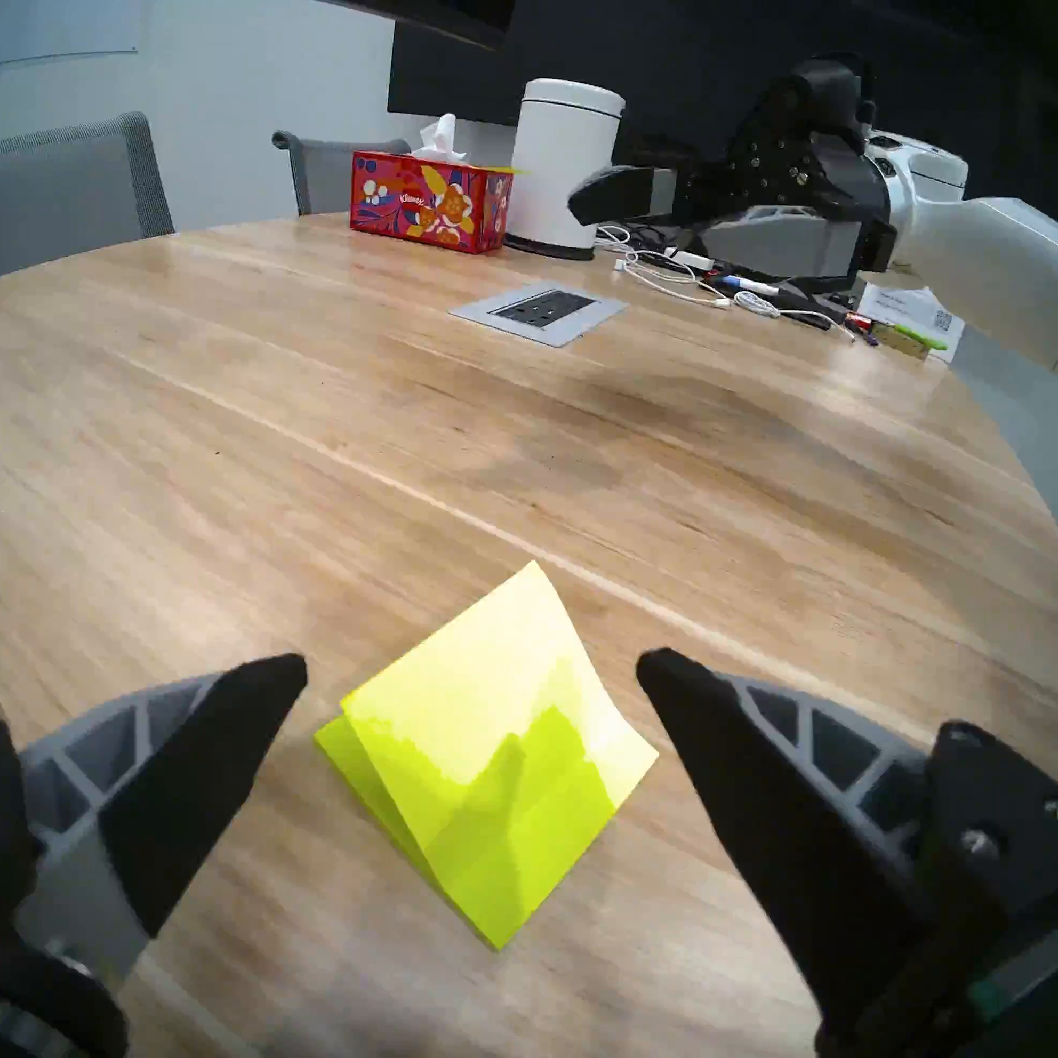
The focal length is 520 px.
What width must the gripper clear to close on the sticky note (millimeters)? 76 mm
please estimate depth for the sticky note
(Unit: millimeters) 134 mm
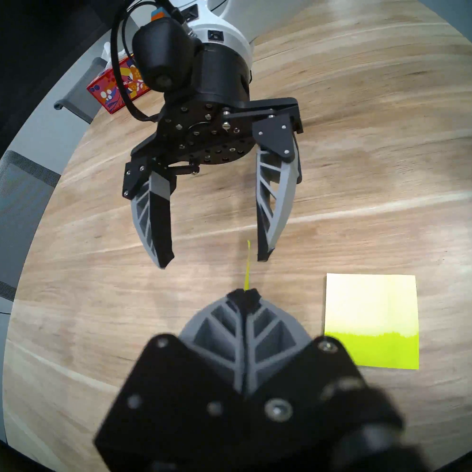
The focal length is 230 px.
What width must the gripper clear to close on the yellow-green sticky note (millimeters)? 76 mm
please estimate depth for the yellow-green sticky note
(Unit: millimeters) 187 mm
